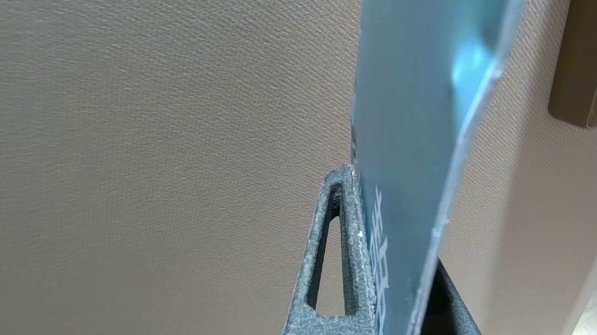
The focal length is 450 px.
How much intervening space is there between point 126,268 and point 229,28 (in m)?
0.112

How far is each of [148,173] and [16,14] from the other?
0.206 feet

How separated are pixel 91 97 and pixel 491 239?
9.14 inches

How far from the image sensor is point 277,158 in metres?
0.179

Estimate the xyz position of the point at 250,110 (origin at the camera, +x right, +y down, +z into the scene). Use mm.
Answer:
(-17, -20, 161)

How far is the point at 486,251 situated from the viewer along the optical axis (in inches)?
10.97

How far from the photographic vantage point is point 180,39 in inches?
5.47

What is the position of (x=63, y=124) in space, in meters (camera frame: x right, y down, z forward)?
(-0.074, -0.013, 0.145)

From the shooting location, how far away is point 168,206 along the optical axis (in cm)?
17.8

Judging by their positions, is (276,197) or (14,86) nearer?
(14,86)

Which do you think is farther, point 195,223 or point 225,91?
point 195,223

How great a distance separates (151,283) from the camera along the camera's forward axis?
203 mm

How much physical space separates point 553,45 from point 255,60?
0.122 metres

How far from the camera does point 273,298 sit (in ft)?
0.785

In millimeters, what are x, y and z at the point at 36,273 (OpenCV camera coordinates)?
(-104, 42, 179)

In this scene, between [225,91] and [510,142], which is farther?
[510,142]

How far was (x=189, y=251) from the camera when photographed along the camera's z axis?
19.7cm

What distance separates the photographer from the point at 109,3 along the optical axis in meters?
0.127

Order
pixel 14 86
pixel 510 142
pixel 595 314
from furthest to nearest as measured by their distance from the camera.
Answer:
pixel 595 314, pixel 510 142, pixel 14 86

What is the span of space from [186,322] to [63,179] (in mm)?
106

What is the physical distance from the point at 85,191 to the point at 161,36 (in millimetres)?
64

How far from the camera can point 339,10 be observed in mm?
148

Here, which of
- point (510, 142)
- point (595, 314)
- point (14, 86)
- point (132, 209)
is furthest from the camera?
point (595, 314)
